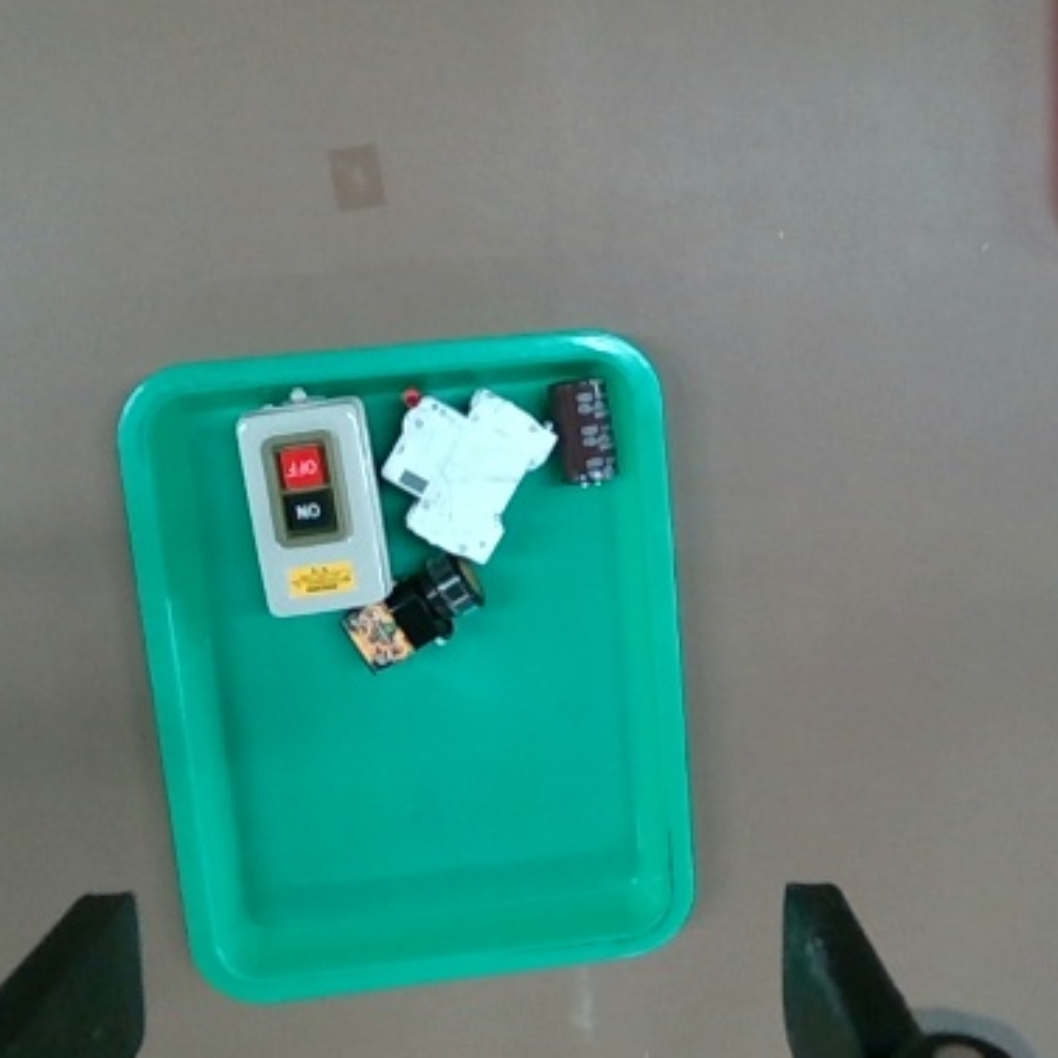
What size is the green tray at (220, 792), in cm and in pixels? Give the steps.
True span ~ 33.2 cm
Edges: (381, 347), (458, 977)
Apparent span = sqrt((458 - 381)**2 + (977 - 347)**2) = 635 px
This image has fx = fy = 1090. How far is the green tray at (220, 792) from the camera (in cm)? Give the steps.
Depth = focal length * true span / apparent span = 1090 * 33.2 / 635 = 57.0 cm
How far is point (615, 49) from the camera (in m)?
0.54
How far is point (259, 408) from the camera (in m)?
0.54
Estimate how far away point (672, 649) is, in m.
0.55
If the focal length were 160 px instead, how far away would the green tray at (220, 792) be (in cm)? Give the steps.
Depth = focal length * true span / apparent span = 160 * 33.2 / 635 = 8.4 cm
